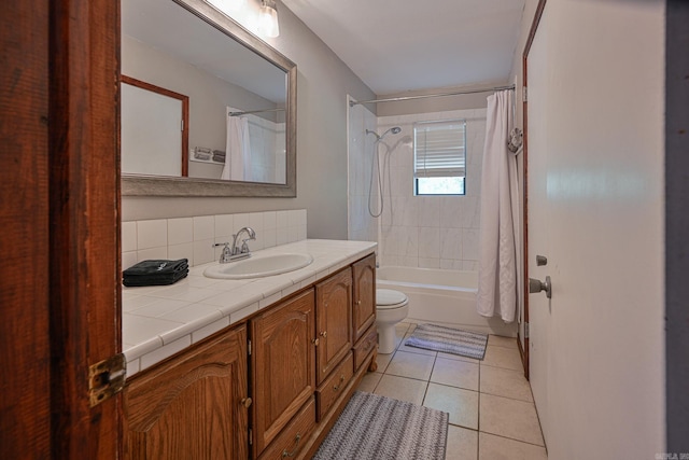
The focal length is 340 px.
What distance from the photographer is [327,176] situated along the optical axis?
272 cm

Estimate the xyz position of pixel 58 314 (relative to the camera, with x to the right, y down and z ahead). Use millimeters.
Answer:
(-324, 95, 383)

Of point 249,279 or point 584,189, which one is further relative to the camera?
point 249,279

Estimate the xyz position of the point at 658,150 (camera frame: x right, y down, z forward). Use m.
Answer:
(0.36, -0.09, 0.39)

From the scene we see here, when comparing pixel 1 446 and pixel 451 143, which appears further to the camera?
pixel 451 143

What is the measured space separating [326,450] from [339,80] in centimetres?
269

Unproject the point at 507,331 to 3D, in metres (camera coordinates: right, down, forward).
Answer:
(1.38, 0.86, 2.86)

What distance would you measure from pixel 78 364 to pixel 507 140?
291 cm

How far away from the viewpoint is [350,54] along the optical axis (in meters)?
2.85

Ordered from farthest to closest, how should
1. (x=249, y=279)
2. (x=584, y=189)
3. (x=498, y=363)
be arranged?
1. (x=498, y=363)
2. (x=249, y=279)
3. (x=584, y=189)

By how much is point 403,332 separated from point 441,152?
6.60 ft

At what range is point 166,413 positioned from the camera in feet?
2.53

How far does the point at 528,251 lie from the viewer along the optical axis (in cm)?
205

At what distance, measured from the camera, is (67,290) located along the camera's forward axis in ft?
1.27

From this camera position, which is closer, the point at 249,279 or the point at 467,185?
the point at 249,279

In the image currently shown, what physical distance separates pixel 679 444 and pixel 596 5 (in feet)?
2.33

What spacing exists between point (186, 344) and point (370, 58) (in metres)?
2.84

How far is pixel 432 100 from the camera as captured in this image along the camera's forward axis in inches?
146

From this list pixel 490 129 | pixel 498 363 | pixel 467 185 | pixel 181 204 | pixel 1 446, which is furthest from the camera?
pixel 467 185

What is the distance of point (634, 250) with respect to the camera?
1.52 ft

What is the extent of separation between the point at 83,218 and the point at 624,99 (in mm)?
750

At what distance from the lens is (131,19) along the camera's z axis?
1249 millimetres

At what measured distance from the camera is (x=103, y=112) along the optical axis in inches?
16.7
